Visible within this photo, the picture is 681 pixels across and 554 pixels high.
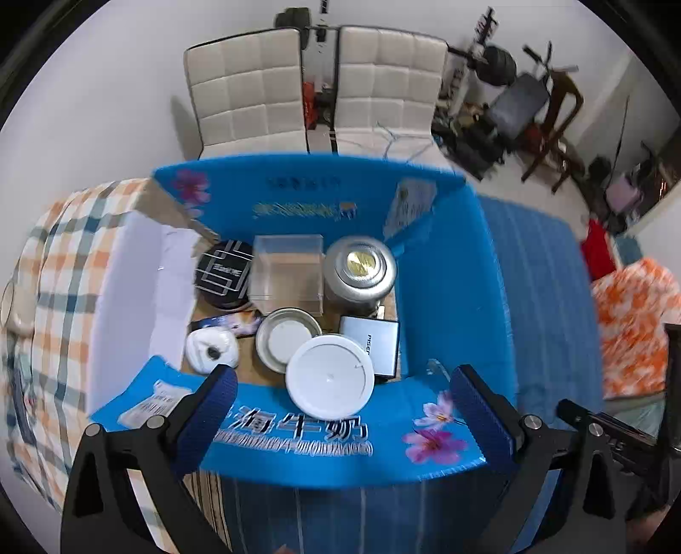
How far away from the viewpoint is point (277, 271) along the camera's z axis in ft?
0.727

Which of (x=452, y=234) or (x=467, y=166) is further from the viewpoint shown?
(x=467, y=166)

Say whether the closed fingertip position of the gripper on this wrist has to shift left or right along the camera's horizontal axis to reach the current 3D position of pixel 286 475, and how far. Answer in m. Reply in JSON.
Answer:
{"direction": "left", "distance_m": 0.034}

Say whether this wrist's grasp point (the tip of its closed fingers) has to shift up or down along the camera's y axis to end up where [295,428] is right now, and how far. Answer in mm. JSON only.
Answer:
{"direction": "down", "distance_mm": 72}

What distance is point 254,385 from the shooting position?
0.232 metres

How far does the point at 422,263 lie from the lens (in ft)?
0.855

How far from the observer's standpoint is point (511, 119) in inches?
42.49

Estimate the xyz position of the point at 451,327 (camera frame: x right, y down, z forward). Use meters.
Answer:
(0.096, 0.033, 0.217)

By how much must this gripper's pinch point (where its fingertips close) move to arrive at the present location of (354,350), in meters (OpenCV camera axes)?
(0.009, 0.011, 0.062)

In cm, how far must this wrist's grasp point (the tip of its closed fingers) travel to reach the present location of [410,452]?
9.3

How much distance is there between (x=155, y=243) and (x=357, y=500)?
1.123 ft

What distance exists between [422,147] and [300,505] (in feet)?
3.375

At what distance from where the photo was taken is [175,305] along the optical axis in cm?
24.0

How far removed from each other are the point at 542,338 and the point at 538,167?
6.982 feet

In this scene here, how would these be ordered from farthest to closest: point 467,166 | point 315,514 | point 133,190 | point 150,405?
point 467,166 → point 133,190 → point 315,514 → point 150,405

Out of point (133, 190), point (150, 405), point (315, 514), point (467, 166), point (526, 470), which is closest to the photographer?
point (526, 470)

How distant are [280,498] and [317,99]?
1852 millimetres

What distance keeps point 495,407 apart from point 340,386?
0.419ft

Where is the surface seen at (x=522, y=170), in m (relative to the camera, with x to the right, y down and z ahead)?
(1.367, -0.907, 1.489)

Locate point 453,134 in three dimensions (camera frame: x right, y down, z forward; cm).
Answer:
(71.5, -100.1, 136.4)

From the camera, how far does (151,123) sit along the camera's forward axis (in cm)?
58.7

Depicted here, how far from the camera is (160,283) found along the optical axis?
0.227m

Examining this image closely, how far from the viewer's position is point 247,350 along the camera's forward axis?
249mm

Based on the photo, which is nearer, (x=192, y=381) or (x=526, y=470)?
(x=526, y=470)

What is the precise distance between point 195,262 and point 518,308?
1.389ft

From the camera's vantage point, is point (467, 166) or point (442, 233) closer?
point (442, 233)

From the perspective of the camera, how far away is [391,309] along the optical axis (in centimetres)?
28.0
